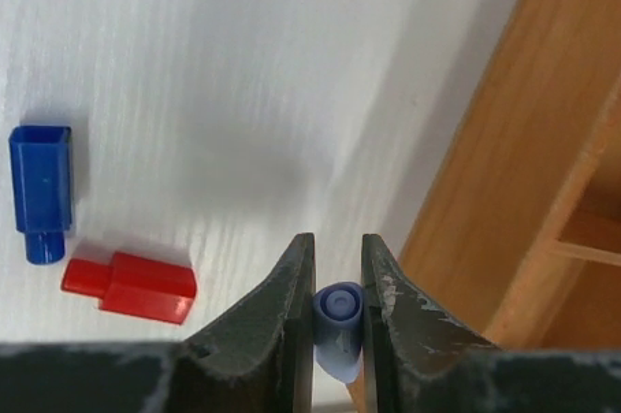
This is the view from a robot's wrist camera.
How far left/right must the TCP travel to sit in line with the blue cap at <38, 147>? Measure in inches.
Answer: 2.6 inches to the left, roughly.
